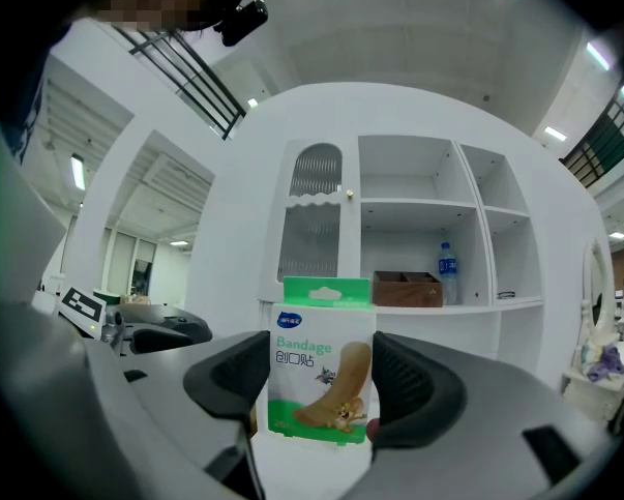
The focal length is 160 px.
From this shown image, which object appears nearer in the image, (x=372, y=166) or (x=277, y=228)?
(x=277, y=228)

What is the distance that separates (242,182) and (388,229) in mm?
1198

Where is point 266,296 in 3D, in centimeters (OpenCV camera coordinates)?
(-14.0, 14.2, 45.9)

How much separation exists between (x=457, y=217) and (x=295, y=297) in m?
0.65

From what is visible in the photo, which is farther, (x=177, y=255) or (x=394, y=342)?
(x=177, y=255)

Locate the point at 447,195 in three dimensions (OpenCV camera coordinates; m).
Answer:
(0.577, -0.241, 0.521)

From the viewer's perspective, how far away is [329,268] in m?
0.43

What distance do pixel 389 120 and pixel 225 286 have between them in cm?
165.6

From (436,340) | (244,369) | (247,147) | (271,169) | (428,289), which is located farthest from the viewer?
(247,147)

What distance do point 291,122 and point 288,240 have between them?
140.1cm

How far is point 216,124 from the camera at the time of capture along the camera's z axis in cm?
156.4

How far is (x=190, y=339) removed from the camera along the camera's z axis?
603 millimetres

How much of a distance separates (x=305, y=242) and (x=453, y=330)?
2.395 ft

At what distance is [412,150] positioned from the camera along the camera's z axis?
21.34 inches

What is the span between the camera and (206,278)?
1091mm

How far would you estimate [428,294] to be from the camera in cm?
37.7

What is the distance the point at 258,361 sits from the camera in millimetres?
75

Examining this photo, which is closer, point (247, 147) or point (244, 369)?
point (244, 369)

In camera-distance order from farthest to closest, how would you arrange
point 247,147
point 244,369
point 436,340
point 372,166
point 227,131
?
point 227,131, point 247,147, point 372,166, point 436,340, point 244,369

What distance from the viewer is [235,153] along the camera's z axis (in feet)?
4.78

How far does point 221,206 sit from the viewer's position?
4.100 ft

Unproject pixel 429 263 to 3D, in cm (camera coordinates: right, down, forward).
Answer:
(48.2, 5.3, 54.4)

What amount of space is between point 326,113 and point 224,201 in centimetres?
118.2
